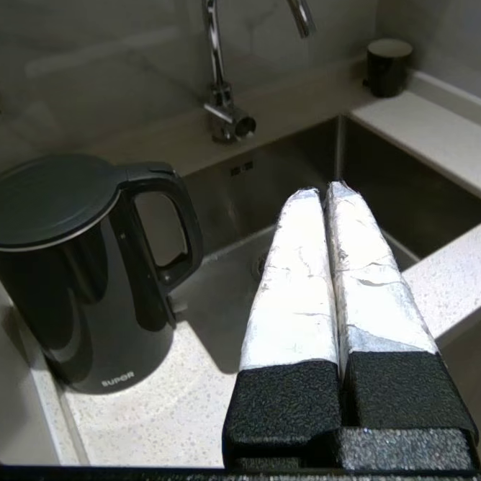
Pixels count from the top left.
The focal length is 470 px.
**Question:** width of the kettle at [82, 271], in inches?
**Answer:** 7.6 in.

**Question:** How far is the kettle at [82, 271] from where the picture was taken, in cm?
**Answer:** 40.8 cm.

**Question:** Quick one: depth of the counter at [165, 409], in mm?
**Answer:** 499 mm.

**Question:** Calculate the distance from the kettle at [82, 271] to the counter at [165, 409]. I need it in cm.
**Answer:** 18.7 cm.

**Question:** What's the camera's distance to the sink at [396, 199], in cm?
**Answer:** 94.6 cm.

